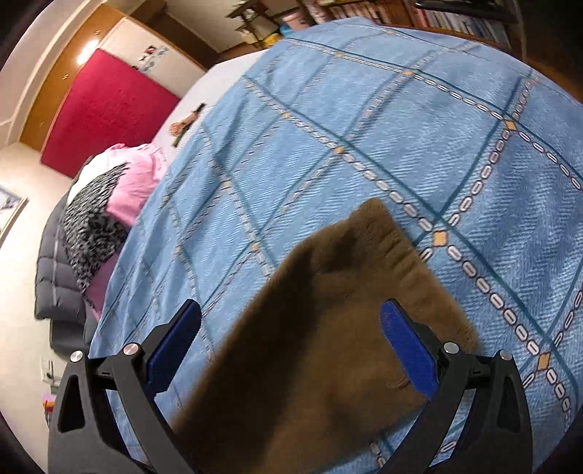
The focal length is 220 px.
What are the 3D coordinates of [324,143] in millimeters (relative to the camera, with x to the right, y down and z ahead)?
(37, -100, 218)

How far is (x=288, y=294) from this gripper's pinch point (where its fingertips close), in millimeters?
40

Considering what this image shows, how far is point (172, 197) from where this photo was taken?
382 mm

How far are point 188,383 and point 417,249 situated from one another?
12.64 inches

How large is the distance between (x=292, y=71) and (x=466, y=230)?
335 millimetres

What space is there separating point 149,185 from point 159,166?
27.5 centimetres

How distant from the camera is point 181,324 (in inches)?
3.53

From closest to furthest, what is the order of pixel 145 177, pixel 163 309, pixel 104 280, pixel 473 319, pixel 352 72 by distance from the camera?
pixel 473 319
pixel 352 72
pixel 163 309
pixel 104 280
pixel 145 177

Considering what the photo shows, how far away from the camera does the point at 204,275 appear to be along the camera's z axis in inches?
11.01

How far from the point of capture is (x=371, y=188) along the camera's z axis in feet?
0.57

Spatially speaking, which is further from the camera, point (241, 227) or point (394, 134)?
point (241, 227)

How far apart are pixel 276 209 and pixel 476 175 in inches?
7.58

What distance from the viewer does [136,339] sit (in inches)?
14.63

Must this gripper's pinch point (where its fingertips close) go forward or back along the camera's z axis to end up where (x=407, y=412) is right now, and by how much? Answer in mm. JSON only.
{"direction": "back", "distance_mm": 28}

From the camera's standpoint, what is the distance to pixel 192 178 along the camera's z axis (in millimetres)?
357

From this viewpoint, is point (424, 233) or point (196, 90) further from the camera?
point (196, 90)

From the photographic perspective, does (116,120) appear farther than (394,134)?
Yes

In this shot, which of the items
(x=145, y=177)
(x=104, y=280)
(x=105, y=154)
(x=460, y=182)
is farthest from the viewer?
(x=105, y=154)

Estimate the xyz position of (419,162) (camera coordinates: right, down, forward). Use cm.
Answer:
(10.6, -6.2, 15.2)

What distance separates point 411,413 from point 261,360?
0.12 metres

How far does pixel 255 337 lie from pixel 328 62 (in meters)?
0.36

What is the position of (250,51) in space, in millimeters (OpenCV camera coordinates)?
(-617, -3016, 2624)

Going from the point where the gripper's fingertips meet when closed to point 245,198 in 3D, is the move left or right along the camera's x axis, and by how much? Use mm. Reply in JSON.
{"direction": "left", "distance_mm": 55}

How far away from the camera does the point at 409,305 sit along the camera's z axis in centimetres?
13.1

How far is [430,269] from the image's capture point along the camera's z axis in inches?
5.06

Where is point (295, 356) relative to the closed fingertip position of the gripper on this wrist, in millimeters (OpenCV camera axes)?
(4, 59, 36)

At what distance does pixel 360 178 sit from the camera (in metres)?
0.18
